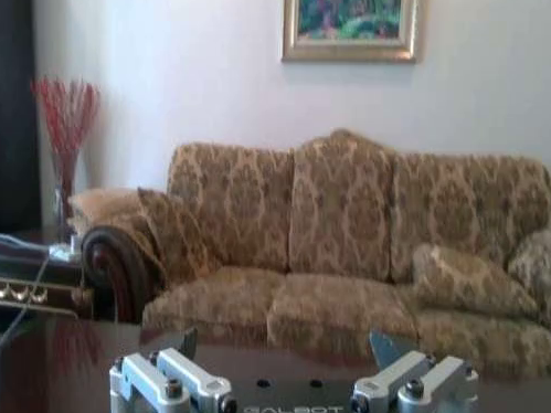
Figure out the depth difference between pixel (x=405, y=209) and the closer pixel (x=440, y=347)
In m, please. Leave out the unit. 0.65
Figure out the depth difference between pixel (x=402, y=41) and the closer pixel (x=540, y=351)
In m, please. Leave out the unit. 0.94
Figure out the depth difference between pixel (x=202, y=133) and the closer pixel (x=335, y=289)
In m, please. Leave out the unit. 0.79
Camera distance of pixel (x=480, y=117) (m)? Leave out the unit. 2.17
